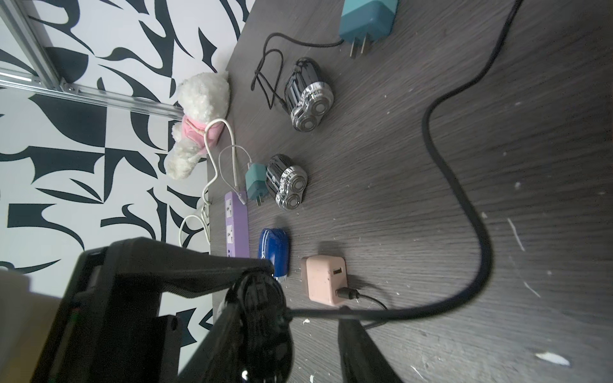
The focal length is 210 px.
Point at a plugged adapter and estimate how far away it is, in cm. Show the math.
Position in the image: (367, 16)
Opposite edges: (339, 28), (391, 28)
Apparent span = 391 - 339 = 52 px
Physical span ~ 4.4 cm
Distance = focal length * physical span / apparent span = 210 * 4.4 / 52 = 17.8 cm
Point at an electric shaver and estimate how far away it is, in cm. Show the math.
Position in the image: (286, 176)
Opposite edges: (278, 204), (291, 159)
Apparent span = sqrt((291 - 278)**2 + (204 - 159)**2) = 47 px
Physical span ~ 5.6 cm
Distance = focal length * physical span / apparent span = 210 * 5.6 / 47 = 25.0 cm
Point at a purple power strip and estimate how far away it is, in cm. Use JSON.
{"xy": [237, 226], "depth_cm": 42.4}
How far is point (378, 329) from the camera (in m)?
0.188
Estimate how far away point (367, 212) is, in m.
0.199
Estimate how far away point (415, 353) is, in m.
0.161
